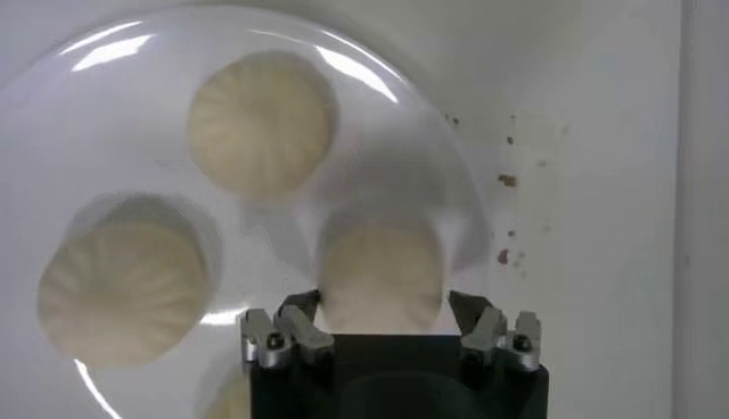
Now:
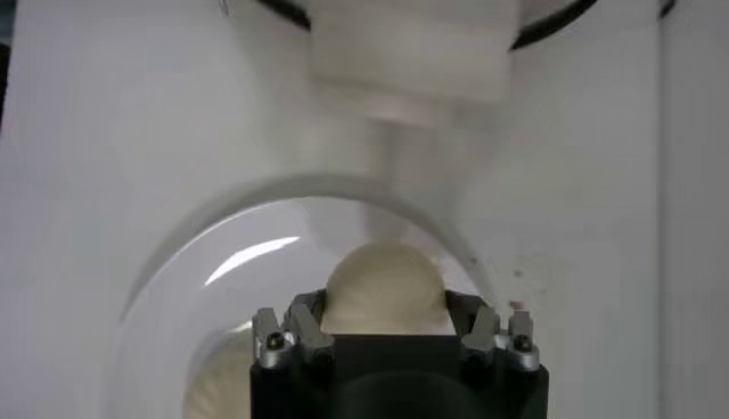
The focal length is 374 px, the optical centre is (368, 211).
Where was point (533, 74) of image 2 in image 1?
out of view
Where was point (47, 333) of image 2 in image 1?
out of view
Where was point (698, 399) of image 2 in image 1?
out of view
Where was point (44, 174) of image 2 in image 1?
out of view
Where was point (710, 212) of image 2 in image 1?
out of view
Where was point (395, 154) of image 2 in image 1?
out of view
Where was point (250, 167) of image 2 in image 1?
out of view
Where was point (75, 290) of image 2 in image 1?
out of view
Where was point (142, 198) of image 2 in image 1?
out of view
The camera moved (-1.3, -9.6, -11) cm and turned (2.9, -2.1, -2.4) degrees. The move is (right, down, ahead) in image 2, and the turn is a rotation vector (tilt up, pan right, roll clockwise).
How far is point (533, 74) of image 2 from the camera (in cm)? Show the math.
In image 1: out of view, so can't triangulate
Depth: about 39.4 cm
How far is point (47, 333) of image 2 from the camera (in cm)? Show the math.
In image 1: out of view, so can't triangulate
Depth: about 32.0 cm
